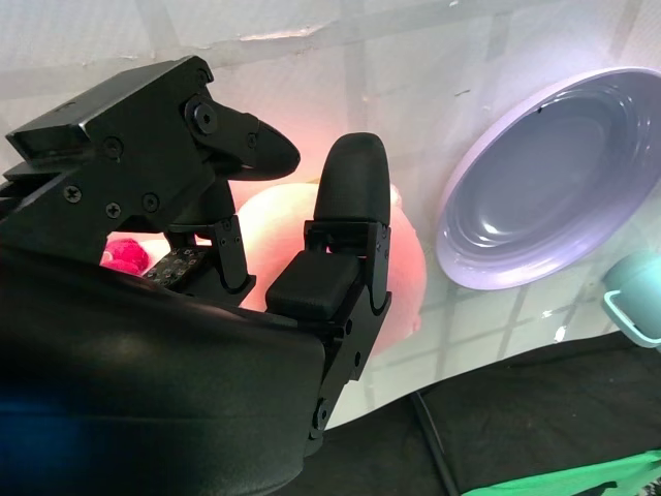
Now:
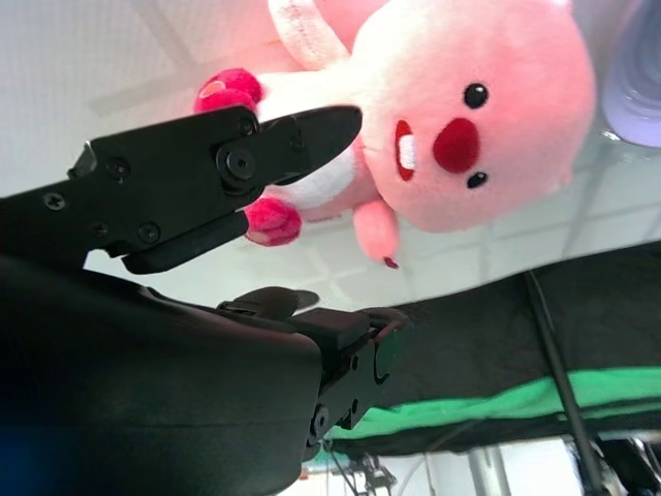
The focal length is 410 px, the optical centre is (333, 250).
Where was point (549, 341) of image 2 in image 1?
[441, 461]
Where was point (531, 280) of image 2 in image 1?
[418, 400]
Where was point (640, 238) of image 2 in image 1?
[495, 357]
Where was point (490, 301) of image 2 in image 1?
[382, 425]
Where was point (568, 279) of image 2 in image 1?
[449, 396]
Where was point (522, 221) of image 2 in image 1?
[396, 351]
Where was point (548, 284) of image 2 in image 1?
[433, 403]
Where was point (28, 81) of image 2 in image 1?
out of view
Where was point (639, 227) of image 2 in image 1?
[492, 349]
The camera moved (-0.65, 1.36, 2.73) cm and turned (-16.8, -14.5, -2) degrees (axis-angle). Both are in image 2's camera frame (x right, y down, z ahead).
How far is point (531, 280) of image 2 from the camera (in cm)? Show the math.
Match in image 1: (418, 400)
Lens distortion: small
Corrected for the turn = (418, 400) rotated by (16.8, 14.5, 2) degrees = (522, 285)
Disparity in x = 522 − 531 = -9 px, too small to triangulate
Estimated depth ≈ 71.1 cm
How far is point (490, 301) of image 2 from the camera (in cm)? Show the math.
Match in image 1: (382, 425)
Lens distortion: small
Corrected for the turn = (382, 425) rotated by (16.8, 14.5, 2) degrees = (481, 304)
Disparity in x = 481 − 490 = -9 px, too small to triangulate
Estimated depth ≈ 72.8 cm
